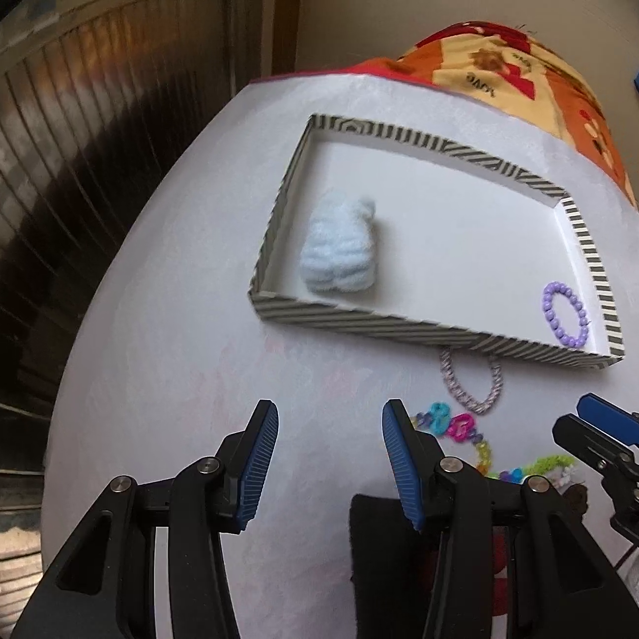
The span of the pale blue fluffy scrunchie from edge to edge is 4.9 cm.
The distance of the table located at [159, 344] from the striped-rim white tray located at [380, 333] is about 15.2 cm.
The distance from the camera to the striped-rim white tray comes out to 19.8 cm.
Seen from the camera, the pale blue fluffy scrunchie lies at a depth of 19.5 cm.
